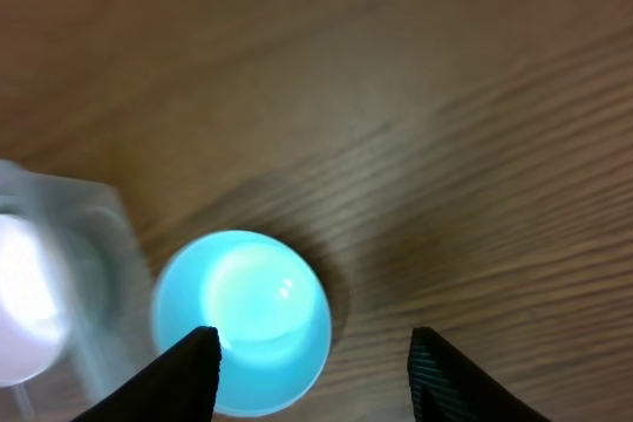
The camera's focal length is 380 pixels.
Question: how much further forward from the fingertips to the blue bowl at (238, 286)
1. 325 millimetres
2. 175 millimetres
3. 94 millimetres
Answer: 2

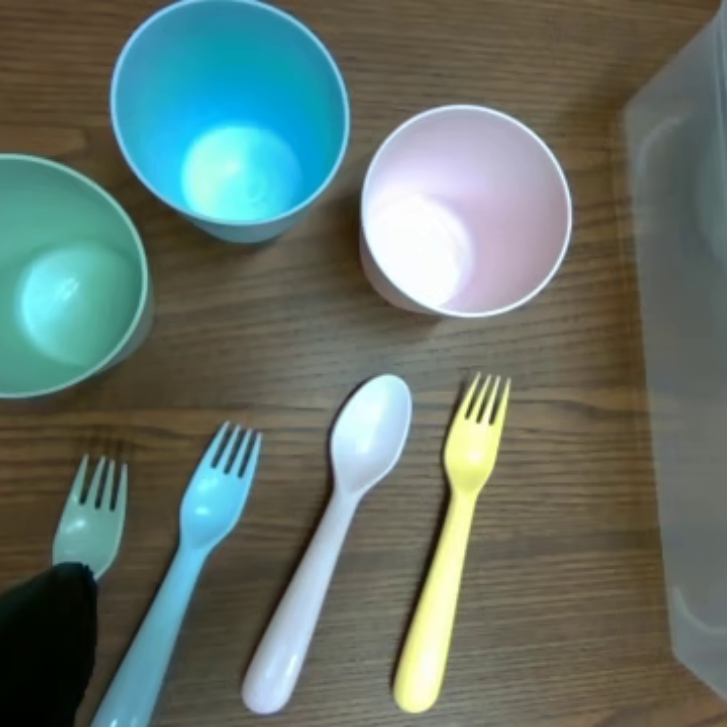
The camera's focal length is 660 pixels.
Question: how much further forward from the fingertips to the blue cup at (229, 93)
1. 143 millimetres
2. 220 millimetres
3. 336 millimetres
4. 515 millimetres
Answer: 2

